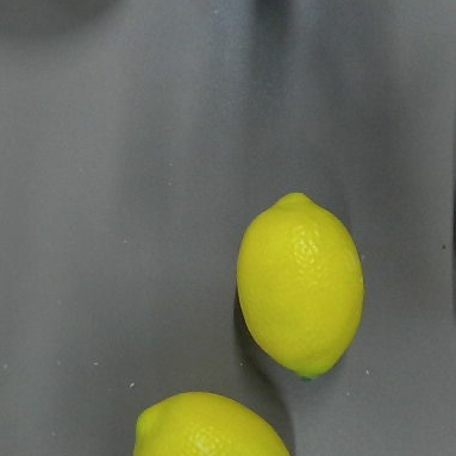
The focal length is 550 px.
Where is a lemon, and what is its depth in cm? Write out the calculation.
Location: (299, 266)
Edge pixels: (258, 343), (342, 224)
Size in the image = sqrt((342 - 258)^2 + (343 - 224)^2) = 146 px
Actual size: about 7.3 cm
Depth = focal length * actual size / size in the image = 550 * 7.3 / 146 = 27.5 cm
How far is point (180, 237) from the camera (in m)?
0.332
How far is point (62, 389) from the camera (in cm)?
32.6
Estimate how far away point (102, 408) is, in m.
0.322
